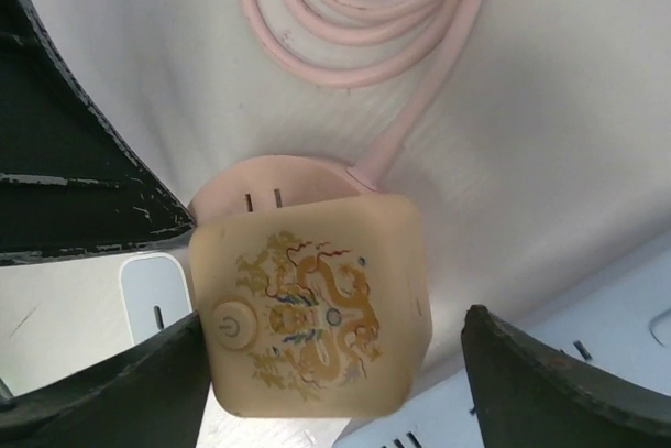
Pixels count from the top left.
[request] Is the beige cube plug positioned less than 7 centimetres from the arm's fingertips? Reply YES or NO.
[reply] YES
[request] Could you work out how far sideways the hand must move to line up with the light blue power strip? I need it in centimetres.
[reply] 9.6 to the right
